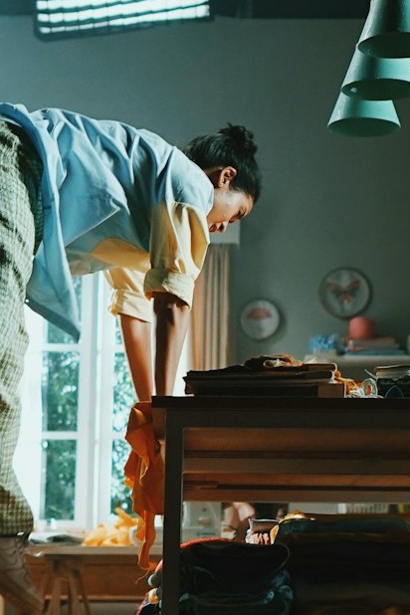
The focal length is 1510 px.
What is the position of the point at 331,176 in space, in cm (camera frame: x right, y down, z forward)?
(73, -76, 875)

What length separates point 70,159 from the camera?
365cm

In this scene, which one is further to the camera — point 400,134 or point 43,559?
point 400,134

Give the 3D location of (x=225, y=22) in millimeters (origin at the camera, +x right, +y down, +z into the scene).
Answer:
(125, -1675, 8783)

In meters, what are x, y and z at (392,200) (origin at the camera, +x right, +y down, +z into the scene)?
(1.08, -0.62, 8.79)

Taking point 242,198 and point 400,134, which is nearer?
point 242,198

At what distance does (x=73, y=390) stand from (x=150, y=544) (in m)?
5.28

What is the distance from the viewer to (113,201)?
3.67m

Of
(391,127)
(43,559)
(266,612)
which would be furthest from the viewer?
(43,559)

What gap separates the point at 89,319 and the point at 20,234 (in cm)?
533

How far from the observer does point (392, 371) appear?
10.7 ft

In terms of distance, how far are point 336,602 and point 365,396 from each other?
395 millimetres

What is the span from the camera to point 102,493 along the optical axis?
28.4 feet

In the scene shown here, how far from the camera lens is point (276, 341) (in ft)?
28.3

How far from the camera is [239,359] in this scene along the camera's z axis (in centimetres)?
847

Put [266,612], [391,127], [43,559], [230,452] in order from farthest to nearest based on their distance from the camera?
[43,559], [391,127], [230,452], [266,612]

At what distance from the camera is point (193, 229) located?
375 centimetres

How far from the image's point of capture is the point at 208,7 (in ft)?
28.5

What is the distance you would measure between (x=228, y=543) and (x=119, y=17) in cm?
618

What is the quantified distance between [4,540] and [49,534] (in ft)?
14.2

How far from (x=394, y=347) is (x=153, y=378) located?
4.77 metres

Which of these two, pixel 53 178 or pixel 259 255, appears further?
pixel 259 255

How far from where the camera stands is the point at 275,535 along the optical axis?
2.98 metres
